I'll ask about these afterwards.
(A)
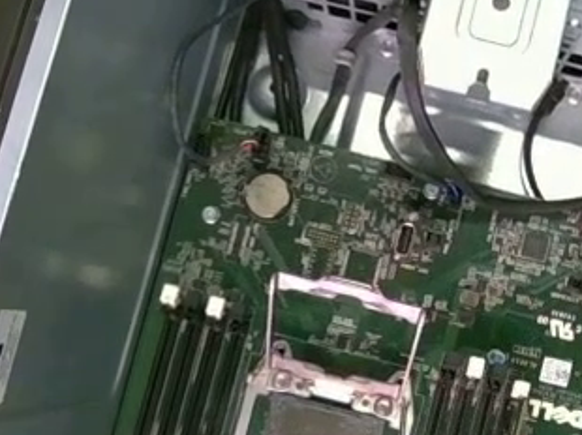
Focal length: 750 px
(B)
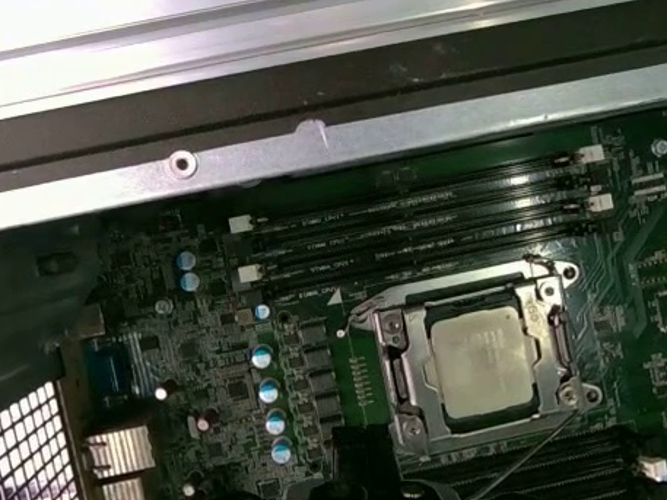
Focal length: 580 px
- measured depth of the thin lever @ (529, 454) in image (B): 25.7 centimeters
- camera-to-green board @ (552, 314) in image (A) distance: 32.1 centimeters
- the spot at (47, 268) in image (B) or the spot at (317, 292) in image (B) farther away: The spot at (317, 292) in image (B)
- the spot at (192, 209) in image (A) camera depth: 35.1 centimeters
